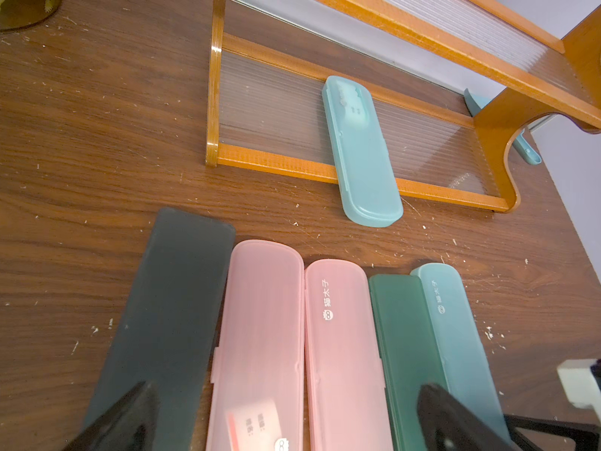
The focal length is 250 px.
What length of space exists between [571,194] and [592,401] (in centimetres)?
66.0

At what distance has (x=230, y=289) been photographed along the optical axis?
0.718 ft

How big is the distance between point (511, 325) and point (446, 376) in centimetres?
19.0

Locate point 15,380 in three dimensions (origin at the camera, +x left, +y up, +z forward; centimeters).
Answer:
(19.6, -9.9, 16.2)

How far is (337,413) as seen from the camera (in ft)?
0.686

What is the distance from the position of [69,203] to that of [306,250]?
225mm

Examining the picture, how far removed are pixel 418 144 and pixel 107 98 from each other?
1.447ft

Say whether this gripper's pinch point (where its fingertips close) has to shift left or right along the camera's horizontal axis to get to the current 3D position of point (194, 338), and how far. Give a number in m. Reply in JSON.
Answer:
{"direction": "left", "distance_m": 0.079}

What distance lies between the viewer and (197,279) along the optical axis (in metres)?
0.205

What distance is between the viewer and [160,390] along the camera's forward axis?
166 mm

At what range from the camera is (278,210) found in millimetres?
295

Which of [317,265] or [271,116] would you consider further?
[271,116]

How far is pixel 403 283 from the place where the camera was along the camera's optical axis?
0.950 feet

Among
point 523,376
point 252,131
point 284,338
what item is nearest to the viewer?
point 284,338

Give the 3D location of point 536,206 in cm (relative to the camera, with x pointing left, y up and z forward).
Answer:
(-49.6, 3.5, 54.4)

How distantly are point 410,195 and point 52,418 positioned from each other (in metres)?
0.423

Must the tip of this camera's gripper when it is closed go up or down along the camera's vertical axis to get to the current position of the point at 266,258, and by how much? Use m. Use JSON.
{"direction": "up", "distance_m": 0.025}

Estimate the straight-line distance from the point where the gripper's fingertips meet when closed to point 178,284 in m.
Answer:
0.145

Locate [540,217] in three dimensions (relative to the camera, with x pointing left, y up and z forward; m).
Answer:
(-0.494, 0.015, 0.532)

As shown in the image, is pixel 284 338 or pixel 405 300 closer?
pixel 284 338

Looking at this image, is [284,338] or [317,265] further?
[317,265]

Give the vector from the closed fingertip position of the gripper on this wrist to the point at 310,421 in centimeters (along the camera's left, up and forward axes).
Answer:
(-1.0, -9.8, 11.2)

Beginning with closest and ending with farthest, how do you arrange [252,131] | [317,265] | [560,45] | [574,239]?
[317,265]
[252,131]
[560,45]
[574,239]

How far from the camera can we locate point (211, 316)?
0.647ft

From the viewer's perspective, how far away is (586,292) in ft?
1.608

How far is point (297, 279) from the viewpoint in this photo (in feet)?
0.812

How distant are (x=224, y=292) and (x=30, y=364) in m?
0.138
